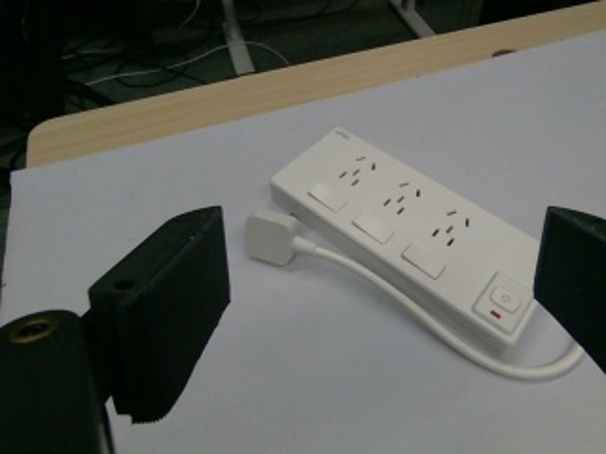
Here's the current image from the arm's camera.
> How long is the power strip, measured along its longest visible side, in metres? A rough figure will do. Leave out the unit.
0.21
